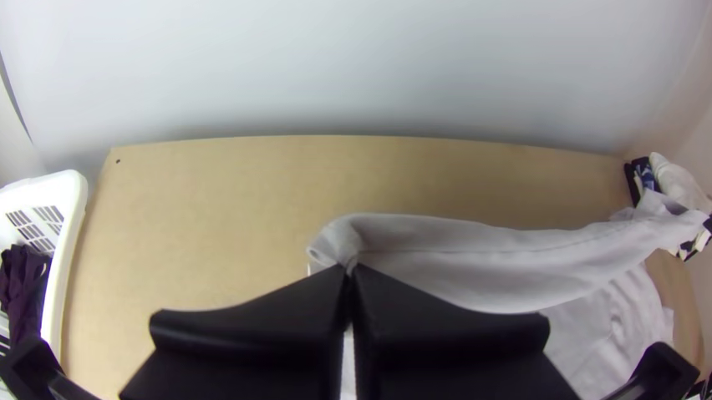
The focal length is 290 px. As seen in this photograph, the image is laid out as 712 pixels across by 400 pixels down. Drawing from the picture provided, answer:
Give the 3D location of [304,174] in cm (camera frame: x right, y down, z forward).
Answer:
(-5.4, -2.6, 30.0)

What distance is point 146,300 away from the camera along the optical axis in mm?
189

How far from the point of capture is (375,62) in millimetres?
382

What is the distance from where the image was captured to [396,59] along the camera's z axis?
383 mm

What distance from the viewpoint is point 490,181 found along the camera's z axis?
348 millimetres

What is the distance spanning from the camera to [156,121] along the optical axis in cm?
38.2

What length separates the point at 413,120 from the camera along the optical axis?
0.482 m

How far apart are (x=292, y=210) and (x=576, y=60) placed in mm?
589

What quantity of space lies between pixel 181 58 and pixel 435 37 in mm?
364

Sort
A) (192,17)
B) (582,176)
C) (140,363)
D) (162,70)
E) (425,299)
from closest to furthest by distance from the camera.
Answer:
(425,299)
(140,363)
(192,17)
(162,70)
(582,176)

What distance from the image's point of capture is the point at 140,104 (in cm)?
35.1

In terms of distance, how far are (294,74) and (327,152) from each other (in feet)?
0.483

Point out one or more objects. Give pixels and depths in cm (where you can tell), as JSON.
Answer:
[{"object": "white basket", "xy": [70, 215]}, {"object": "t-shirt", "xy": [485, 266], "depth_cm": 22.7}]

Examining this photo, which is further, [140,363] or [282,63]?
[282,63]

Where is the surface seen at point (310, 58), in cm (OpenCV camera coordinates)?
(-6.2, -19.7, 36.1)

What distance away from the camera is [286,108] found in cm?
42.1

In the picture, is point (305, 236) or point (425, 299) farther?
point (305, 236)

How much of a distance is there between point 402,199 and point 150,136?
1.416 ft
